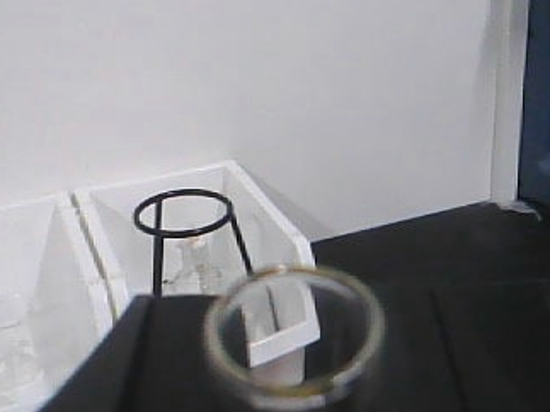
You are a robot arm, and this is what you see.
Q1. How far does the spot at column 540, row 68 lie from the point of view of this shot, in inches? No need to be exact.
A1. 35

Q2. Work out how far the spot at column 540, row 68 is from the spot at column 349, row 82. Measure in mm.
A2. 213

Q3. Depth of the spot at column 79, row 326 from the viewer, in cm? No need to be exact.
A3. 64

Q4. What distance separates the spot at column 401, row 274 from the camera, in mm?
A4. 827

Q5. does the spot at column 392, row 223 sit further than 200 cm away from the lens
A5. Nope

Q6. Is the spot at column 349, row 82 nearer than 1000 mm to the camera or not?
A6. Yep

